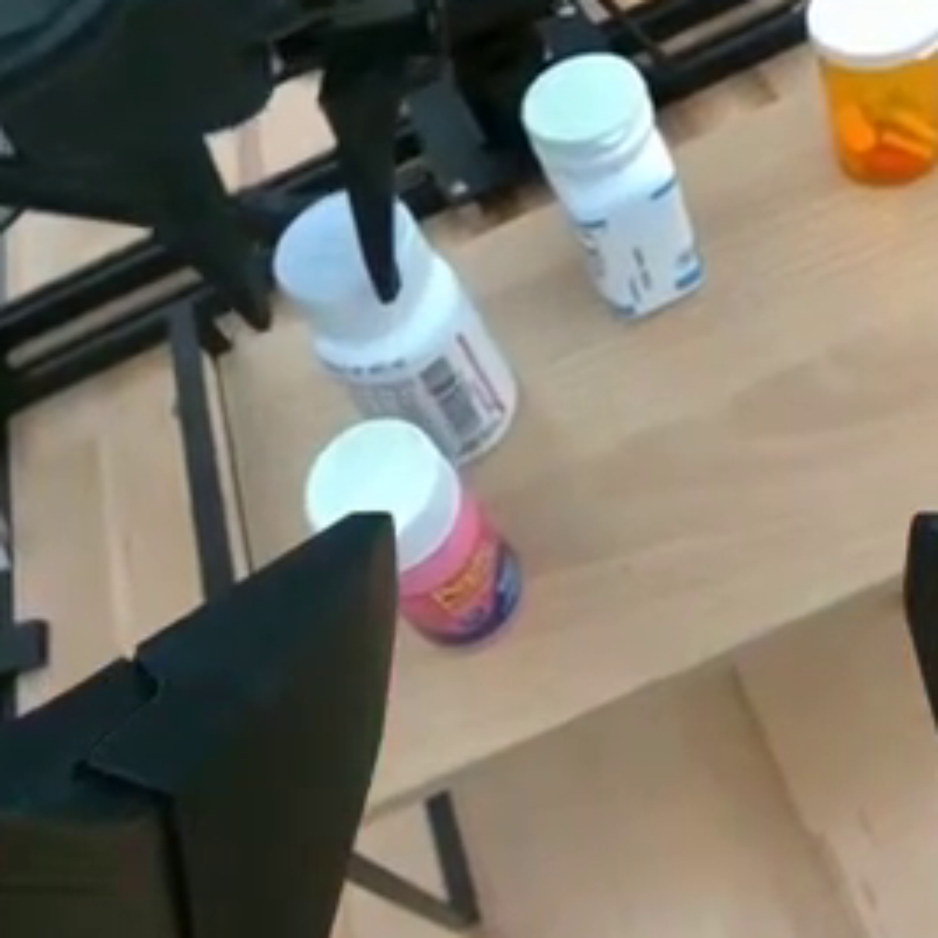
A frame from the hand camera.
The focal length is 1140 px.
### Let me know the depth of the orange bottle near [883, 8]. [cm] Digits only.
36.5

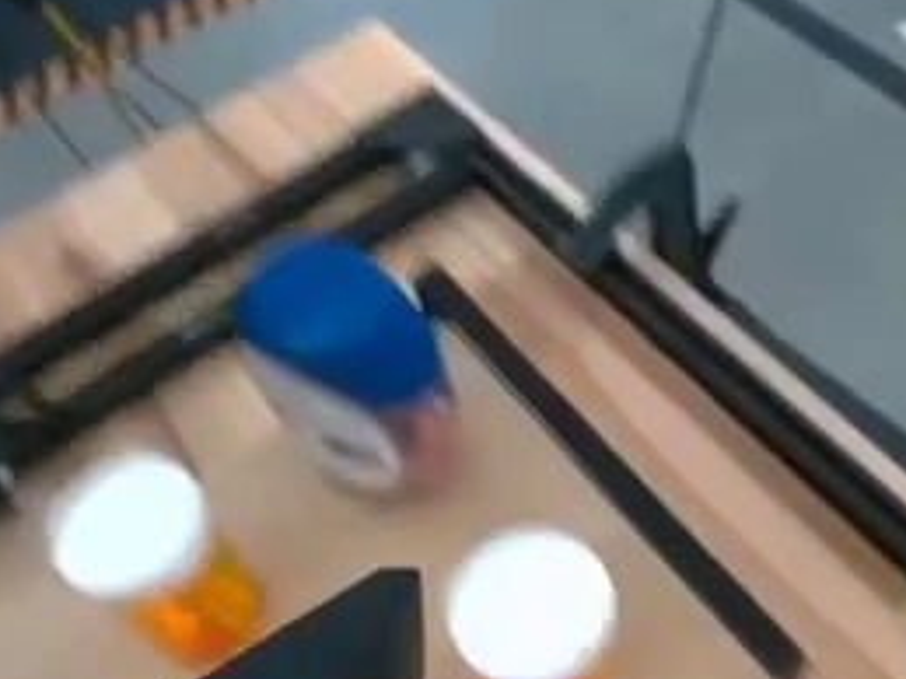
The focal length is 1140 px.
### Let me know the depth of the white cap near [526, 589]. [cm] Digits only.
31.3

